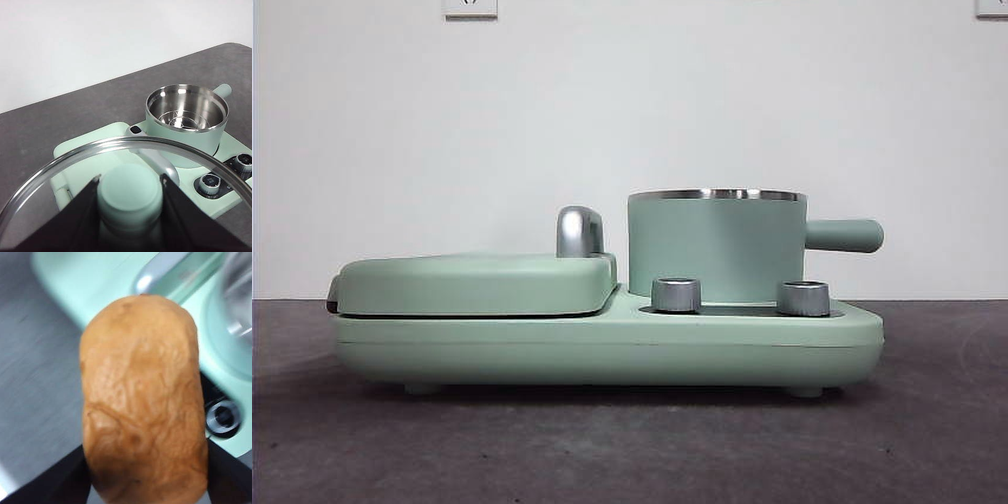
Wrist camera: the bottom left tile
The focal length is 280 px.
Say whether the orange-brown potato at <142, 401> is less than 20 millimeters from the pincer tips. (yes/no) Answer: no
